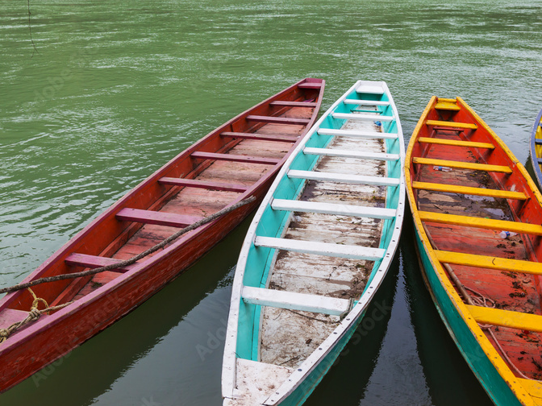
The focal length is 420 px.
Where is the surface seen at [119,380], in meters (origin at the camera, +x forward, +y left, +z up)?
(3.90, 1.40, -1.65)

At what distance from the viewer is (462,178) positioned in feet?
21.1

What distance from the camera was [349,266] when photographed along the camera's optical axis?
14.8 feet

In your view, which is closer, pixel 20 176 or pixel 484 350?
pixel 484 350

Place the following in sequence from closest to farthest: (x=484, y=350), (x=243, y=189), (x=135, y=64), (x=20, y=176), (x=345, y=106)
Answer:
(x=484, y=350)
(x=243, y=189)
(x=20, y=176)
(x=345, y=106)
(x=135, y=64)

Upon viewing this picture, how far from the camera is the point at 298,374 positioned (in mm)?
2730

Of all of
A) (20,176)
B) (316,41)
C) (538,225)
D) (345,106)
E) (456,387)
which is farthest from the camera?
(316,41)

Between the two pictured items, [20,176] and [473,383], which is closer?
[473,383]

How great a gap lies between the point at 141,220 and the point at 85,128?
5.26 metres

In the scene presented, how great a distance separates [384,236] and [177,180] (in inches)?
112

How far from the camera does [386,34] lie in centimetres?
1909

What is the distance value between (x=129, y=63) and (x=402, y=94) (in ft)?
29.5

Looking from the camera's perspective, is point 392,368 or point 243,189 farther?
point 243,189

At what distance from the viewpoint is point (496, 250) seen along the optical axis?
186 inches

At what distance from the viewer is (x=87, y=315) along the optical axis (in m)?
3.67

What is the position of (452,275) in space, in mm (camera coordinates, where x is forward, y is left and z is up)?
(4191, -1837, -733)

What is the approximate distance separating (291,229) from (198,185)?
145 cm

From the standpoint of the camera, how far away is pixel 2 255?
535cm

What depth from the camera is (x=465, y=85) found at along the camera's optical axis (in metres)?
11.8

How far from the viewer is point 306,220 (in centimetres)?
533

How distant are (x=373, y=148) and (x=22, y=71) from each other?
11.6 metres

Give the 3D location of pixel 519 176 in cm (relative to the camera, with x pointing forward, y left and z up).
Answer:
(550, -331, 35)

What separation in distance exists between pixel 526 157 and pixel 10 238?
876 cm
